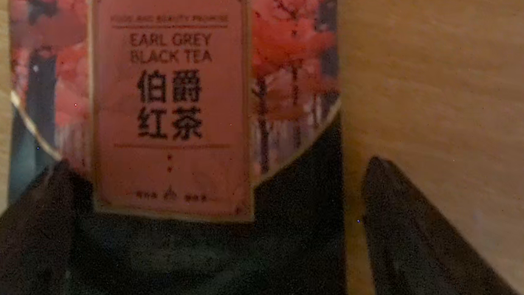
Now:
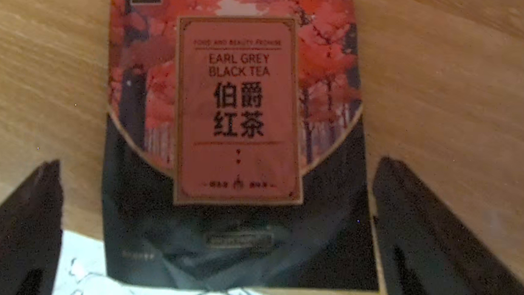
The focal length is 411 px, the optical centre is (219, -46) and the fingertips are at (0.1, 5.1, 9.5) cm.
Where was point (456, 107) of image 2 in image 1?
[445, 79]
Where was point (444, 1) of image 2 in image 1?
out of view
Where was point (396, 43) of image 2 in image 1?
[351, 9]
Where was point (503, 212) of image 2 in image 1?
out of view
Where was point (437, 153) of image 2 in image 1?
[426, 144]
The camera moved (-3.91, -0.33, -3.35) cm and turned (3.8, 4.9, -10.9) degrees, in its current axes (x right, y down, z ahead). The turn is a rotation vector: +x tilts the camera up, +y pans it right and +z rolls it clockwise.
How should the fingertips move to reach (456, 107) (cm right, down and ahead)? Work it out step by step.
Match in image 1: (445, 79)
Lens distortion: small
Without the rotation = (445, 79) rotated by (-3.8, -4.9, 10.9) degrees = (377, 141)
Disparity in x = 377 − 456 = -79 px
Pixels from centre = 377 − 219 = 158 px
Depth = (focal length × move right − pixels from centre × move ahead) / disparity = (411 × (-3.91) − 158 × (-3.35)) / (-79) = (-1607.01 − (-529.3)) / (-79) = -1077.71 / (-79) = 13.6 cm
Right of the camera ≈ 7.8 cm
Down from the camera ≈ 4.8 cm
From the fingertips = (right, down, depth) − fingertips = (7.8, 4.8, 13.6) − (0.1, 5.1, 9.5) = (7.7, -0.3, 4.1) cm
Between the fingers? no
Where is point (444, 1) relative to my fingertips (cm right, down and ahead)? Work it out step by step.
Match in image 1: out of view, so can't triangulate
Estimated depth ≈ 14.3 cm
Right of the camera ≈ 7.9 cm
Down from the camera ≈ 1.5 cm
From the fingertips = (right, down, depth) − fingertips = (7.9, 1.5, 14.3) − (0.1, 5.1, 9.5) = (7.8, -3.6, 4.8) cm
Between the fingers? no
